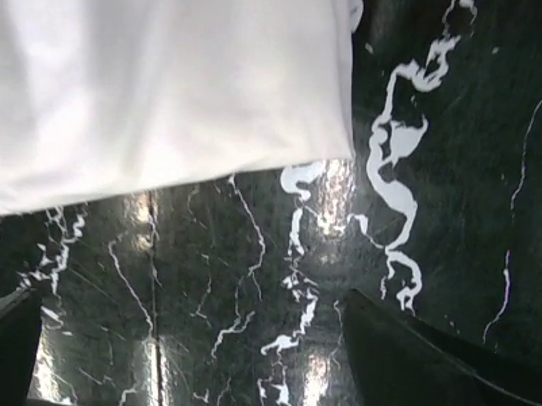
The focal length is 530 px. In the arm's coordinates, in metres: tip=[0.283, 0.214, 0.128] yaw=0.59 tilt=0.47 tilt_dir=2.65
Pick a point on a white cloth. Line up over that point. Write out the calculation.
White cloth: pixel (72, 52)
Where the gripper would land: (247, 174)
Error right in the image ≈ -0.079 m
Error up in the image ≈ 0.053 m
Image right, in the arm's axes = (cos(yaw), sin(yaw)) = (cos(0.59), sin(0.59)) = (0.831, 0.556)
Image up, in the arm's axes = (-sin(yaw), cos(yaw)) = (-0.556, 0.831)
Move = error right · image right + error up · image up = -0.079 · (0.831, 0.556) + 0.053 · (-0.556, 0.831) = (-0.095, 0.000) m
Target = tip + move = (0.283, 0.214) + (-0.095, 0.000) = (0.188, 0.214) m
Distance to move = √((-0.095)² + 0.000²) = 0.095 m
Already lined up (within 0.02 m)? 0.095 ≥ 0.02, so no
